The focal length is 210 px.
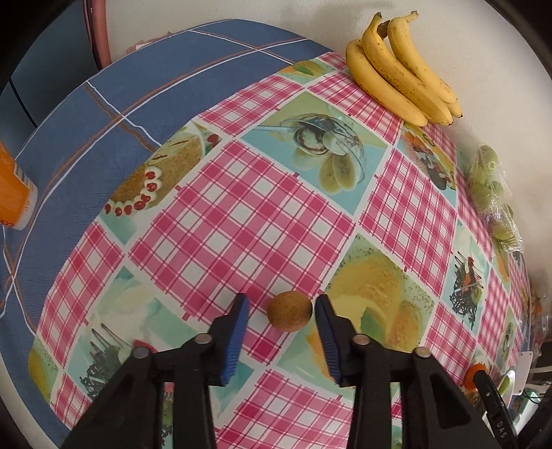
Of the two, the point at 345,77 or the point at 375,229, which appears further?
the point at 345,77

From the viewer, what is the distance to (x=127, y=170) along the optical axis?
0.133 m

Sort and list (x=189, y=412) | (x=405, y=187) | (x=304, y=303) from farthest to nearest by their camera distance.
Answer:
1. (x=405, y=187)
2. (x=304, y=303)
3. (x=189, y=412)

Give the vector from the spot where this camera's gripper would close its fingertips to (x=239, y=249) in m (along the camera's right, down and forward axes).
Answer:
(-0.026, -0.030, 0.006)

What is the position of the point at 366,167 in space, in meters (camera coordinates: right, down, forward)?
(0.083, -0.072, 0.181)

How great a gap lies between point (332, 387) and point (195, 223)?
0.491 ft

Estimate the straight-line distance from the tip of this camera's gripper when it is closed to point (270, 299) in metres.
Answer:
0.006

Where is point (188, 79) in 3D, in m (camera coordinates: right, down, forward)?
(-0.105, -0.189, 0.173)

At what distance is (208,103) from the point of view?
0.544 feet

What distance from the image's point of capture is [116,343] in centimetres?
9.9

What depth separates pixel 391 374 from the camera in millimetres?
62

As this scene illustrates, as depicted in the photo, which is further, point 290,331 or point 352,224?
point 352,224

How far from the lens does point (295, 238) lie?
0.482 ft

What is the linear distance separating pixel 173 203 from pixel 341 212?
12.5 cm

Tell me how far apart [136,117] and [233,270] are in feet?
0.599

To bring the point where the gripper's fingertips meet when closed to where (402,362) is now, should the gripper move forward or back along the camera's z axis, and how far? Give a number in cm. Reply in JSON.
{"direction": "back", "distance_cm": 6.6}

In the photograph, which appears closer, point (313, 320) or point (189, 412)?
point (189, 412)

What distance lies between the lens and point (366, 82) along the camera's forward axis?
0.214 metres

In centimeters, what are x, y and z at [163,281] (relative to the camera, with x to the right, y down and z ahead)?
(-7.4, 2.5, 12.0)

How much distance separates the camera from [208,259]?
130mm

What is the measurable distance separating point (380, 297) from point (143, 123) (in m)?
0.260

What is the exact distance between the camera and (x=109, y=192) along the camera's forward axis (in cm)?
12.5

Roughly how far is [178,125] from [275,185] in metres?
0.107

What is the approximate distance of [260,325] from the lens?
0.413 ft

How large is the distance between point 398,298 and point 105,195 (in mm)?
253

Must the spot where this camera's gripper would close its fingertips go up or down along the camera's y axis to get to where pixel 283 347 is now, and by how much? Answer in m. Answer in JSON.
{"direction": "down", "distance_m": 0.032}

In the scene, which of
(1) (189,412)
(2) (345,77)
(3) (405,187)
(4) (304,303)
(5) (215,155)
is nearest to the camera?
(1) (189,412)
